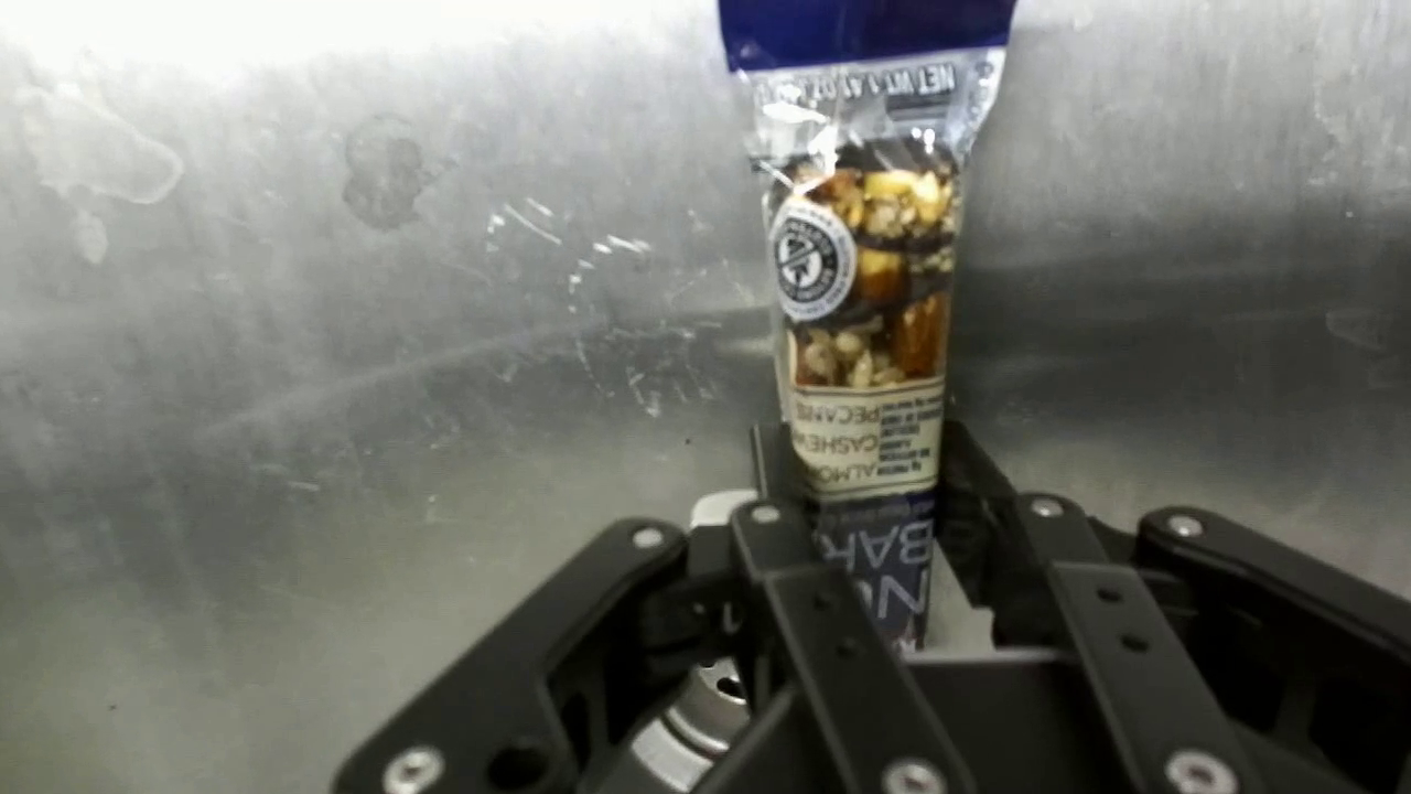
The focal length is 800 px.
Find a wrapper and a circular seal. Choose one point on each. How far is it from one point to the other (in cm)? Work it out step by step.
Wrapper: pixel (869, 75), depth ≈ 12.1 cm
Circular seal: pixel (810, 238), depth ≈ 13.0 cm
Gap across the image ≈ 2.4 cm
Depth gap = 13.0 − 12.1 = 0.9 cm
Total distance = √(gap across the image² + depth gap²) = √(2.4² + 0.9²) = 2.6 cm
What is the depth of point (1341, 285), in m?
0.153
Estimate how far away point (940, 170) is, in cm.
12.5
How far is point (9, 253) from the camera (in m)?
0.186
